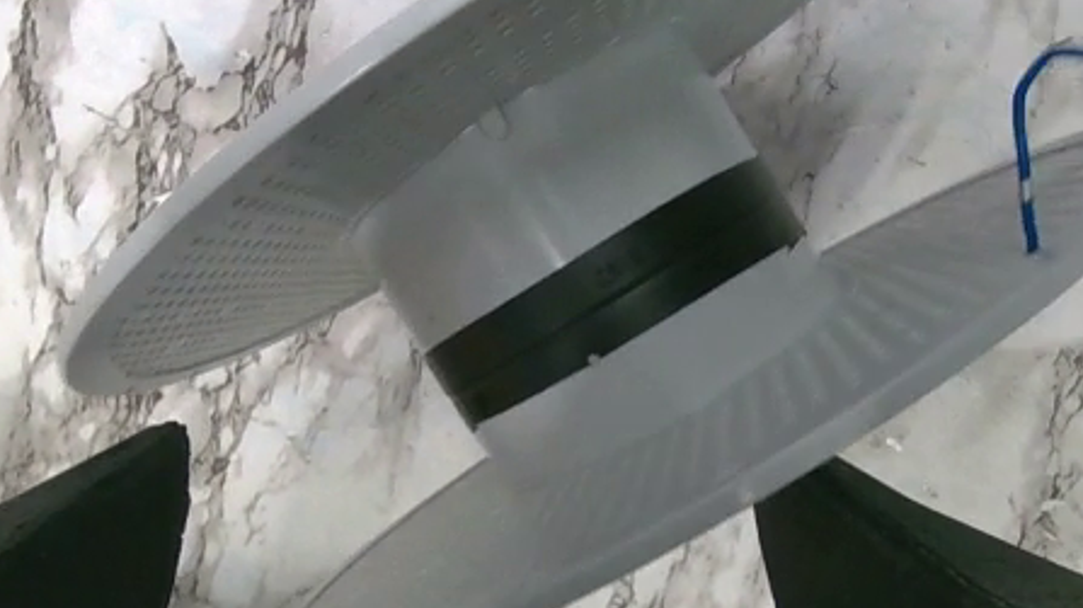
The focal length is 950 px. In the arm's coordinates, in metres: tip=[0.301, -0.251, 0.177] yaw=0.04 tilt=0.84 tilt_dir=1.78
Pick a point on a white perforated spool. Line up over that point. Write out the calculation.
White perforated spool: pixel (151, 323)
Spot straight below the gripper: (496, 428)
Offset right in the image ≈ -0.051 m
Offset up in the image ≈ 0.020 m
Image right, in the arm's axes = (cos(yaw), sin(yaw)) = (cos(0.04), sin(0.04)) = (0.999, 0.040)
Image up, in the arm's axes = (-sin(yaw), cos(yaw)) = (-0.040, 0.999)
Move = offset right * image right + offset up * image up = -0.051 * (0.999, 0.040) + 0.020 * (-0.040, 0.999) = (-0.052, 0.018) m
New position = tip + move = (0.301, -0.251) + (-0.052, 0.018) = (0.249, -0.233) m
Length of the move = sqrt((-0.052)^2 + 0.018^2) = 0.055 m
Already lined up (within 0.02 m)? 0.055 >= 0.02, so no
